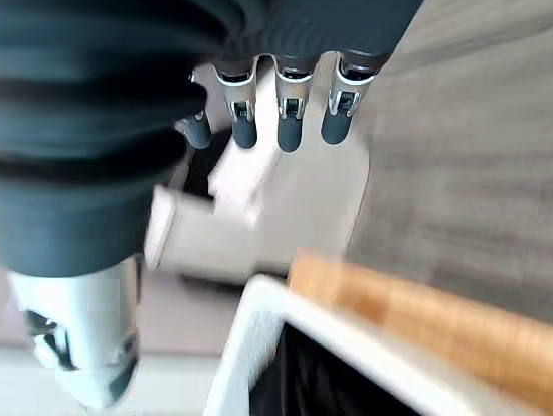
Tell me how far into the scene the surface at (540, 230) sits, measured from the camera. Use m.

~0.663m

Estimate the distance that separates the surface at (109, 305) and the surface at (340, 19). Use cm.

~9.2cm

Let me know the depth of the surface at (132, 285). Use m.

~0.093m

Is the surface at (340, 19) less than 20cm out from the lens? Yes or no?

yes

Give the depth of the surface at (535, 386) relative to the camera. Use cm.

~20.0cm

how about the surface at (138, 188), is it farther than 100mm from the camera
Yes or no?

no

